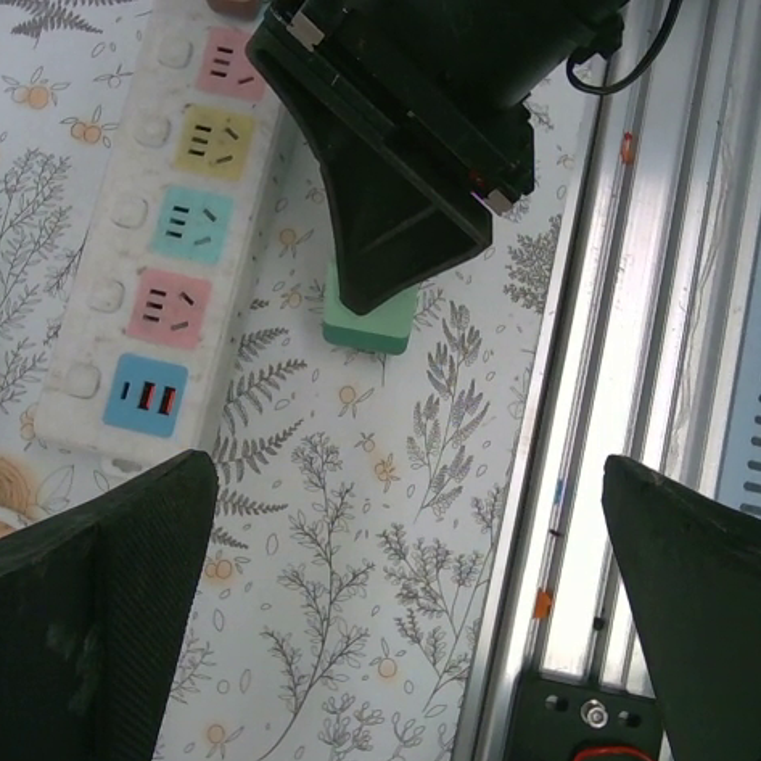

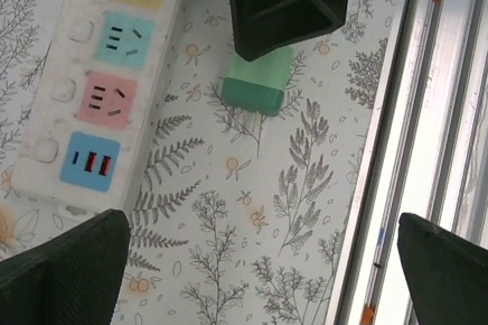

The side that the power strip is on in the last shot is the left.
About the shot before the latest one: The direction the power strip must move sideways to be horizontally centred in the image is right.
